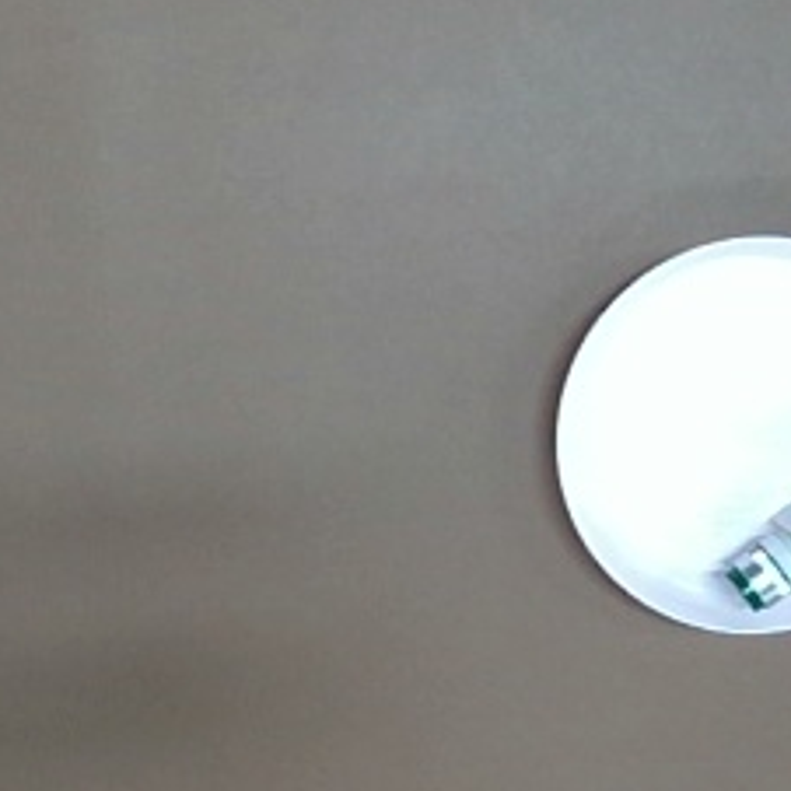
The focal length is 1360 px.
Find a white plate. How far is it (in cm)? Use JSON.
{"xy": [761, 365], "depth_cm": 63.4}
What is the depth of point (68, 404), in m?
0.643
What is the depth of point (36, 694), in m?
0.659
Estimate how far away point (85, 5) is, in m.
0.621
